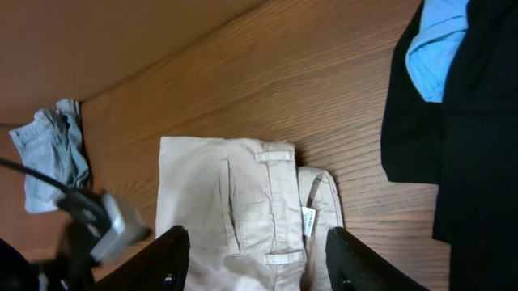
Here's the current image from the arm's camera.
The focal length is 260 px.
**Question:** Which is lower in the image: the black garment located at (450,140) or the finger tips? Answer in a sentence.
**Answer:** The finger tips are lower in the image.

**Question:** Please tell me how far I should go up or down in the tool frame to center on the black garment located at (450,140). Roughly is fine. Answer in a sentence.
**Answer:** Move the gripper 40mm down.

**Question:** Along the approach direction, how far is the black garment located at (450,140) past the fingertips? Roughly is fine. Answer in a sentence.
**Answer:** It's 184mm.

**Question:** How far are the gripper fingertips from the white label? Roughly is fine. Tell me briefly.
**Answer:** 268mm, roughly.

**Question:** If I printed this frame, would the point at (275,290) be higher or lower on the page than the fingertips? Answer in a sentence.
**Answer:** In the frame, the point at (275,290) appears lower than the fingertips.

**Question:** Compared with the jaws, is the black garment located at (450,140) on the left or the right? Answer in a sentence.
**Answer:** It's right for the black garment located at (450,140).

